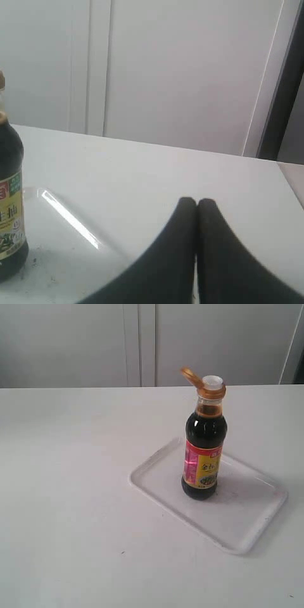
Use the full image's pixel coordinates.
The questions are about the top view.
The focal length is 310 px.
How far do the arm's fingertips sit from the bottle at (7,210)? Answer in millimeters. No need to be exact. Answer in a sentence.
Distance from the claw tips to the bottle at (7,210) is estimated at 277mm.

